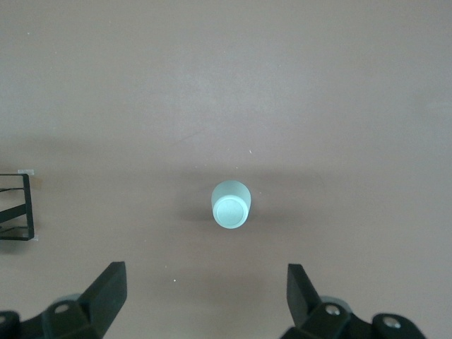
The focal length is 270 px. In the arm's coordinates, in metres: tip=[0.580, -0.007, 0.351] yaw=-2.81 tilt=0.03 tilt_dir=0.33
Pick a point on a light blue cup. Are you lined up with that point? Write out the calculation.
Light blue cup: at (231, 197)
Spot straight below the gripper: (226, 181)
Gap right in the image: about 0.010 m
Gap up in the image: about -0.015 m
Image right, in the arm's axes = (cos(yaw), sin(yaw)) = (cos(-2.81), sin(-2.81)) = (-0.946, -0.326)
Image up, in the arm's axes = (-sin(yaw), cos(yaw)) = (0.326, -0.946)
Move = gap right * image right + gap up * image up = 0.010 * (-0.946, -0.326) + (-0.015) * (0.326, -0.946) = (-0.014, 0.011) m
New position = tip + move = (0.580, -0.007) + (-0.014, 0.011) = (0.566, 0.004) m
Distance to move = sqrt((-0.014)^2 + 0.011^2) = 0.018 m
Lined up (within 0.02 m)? 0.018 < 0.02, so yes
